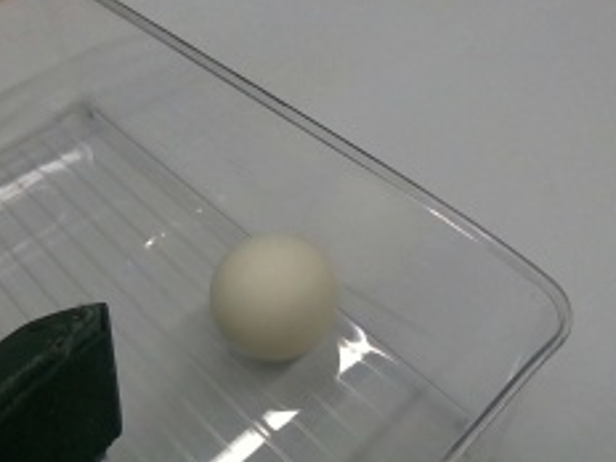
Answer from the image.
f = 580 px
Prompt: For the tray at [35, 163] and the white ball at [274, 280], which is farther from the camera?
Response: the tray

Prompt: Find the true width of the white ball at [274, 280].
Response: around 1.6 inches

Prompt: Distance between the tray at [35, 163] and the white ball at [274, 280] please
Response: around 6.0 inches

